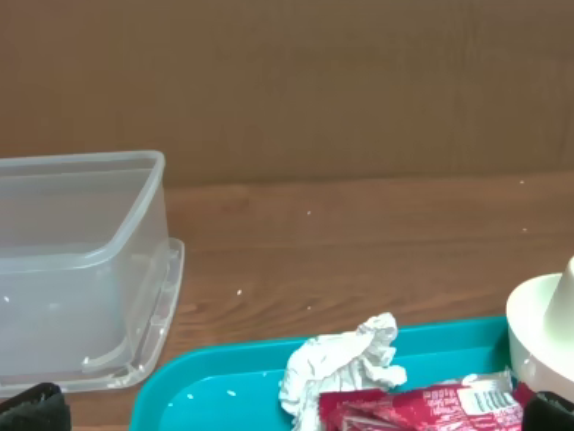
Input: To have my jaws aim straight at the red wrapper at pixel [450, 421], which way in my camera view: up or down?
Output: down
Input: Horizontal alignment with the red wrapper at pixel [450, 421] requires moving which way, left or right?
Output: right
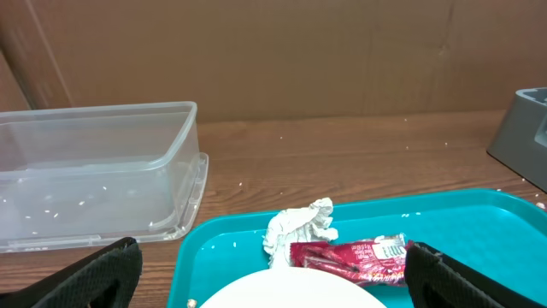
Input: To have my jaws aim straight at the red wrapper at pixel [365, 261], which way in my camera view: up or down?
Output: down
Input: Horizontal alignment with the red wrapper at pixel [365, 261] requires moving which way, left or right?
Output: right
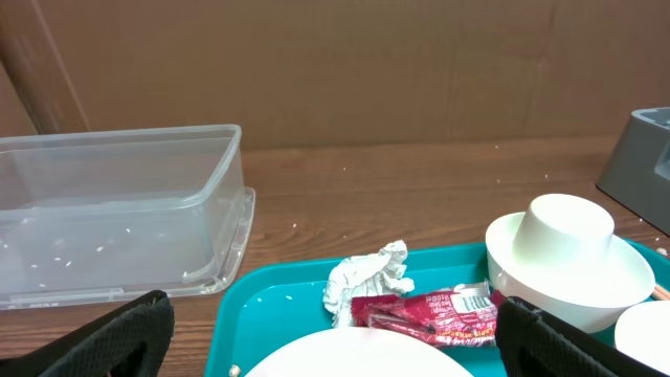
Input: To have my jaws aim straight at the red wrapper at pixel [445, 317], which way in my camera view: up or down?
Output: down
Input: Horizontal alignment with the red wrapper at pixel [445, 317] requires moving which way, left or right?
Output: right
